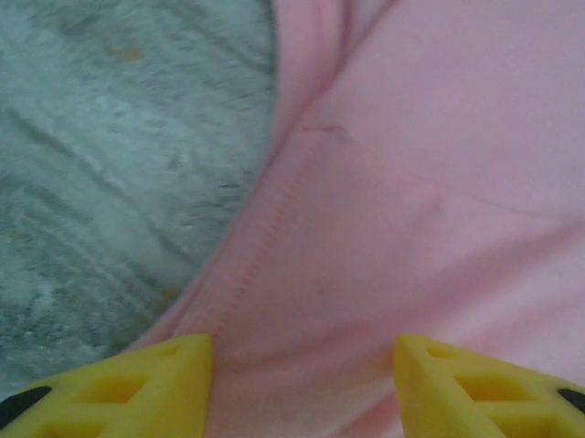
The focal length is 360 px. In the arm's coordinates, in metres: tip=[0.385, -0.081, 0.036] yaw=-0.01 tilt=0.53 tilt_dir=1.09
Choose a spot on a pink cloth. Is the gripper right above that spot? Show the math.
Pink cloth: at (415, 204)
Going straight down, the gripper lands at: (292, 341)
Gap right in the image: about 0.042 m
Gap up in the image: about 0.040 m
Image right, in the arm's axes = (cos(yaw), sin(yaw)) = (cos(-0.01), sin(-0.01)) = (1.000, -0.010)
Image up, in the arm's axes = (-sin(yaw), cos(yaw)) = (0.010, 1.000)
Move = gap right * image right + gap up * image up = 0.042 * (1.000, -0.010) + 0.040 * (0.010, 1.000) = (0.042, 0.040) m
New position = tip + move = (0.385, -0.081) + (0.042, 0.040) = (0.427, -0.041) m
Length of the move = sqrt(0.042^2 + 0.040^2) = 0.058 m
Lined up (within 0.02 m)? 0.058 >= 0.02, so no
